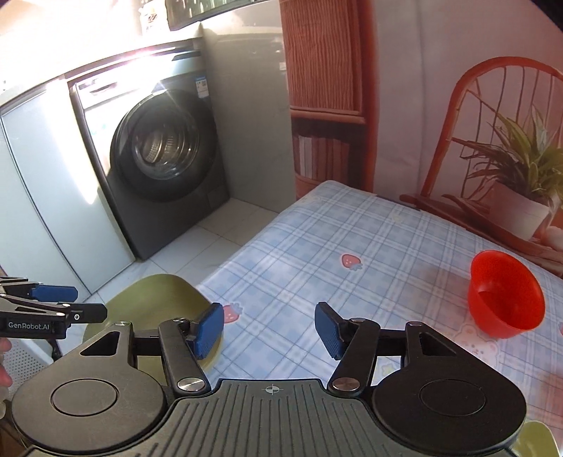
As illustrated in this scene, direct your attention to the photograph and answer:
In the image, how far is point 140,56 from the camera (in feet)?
2.573

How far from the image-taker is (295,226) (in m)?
0.393

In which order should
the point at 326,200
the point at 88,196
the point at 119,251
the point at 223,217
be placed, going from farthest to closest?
the point at 223,217 > the point at 119,251 > the point at 88,196 > the point at 326,200

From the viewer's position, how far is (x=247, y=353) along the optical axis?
0.245 m

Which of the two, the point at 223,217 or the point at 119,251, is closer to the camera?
the point at 119,251

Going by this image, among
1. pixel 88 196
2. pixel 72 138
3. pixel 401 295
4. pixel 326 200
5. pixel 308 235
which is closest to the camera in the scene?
pixel 401 295

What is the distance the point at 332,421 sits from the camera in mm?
44

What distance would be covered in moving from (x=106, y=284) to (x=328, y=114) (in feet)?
3.749

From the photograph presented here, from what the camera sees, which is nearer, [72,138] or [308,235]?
[308,235]

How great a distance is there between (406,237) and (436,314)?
138 millimetres

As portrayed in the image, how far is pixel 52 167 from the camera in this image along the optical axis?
70.5cm

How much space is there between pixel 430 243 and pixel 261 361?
28.9cm

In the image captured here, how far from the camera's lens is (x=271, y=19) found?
0.722 metres

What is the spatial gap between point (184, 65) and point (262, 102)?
411 millimetres

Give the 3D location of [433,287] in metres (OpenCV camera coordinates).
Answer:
(0.203, 0.053, 0.279)

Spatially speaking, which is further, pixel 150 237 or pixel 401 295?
pixel 150 237

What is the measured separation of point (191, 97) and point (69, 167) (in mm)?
606

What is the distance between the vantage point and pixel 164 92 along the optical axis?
2.948 ft

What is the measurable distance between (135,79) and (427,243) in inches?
43.89

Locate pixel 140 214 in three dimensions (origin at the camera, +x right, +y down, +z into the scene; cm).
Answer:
(-56.5, -13.0, 105.2)

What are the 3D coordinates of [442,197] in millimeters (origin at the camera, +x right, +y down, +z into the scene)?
(351, -96, 444)

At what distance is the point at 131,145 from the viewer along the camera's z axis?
88.8cm

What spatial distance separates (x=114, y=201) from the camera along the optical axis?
936 millimetres
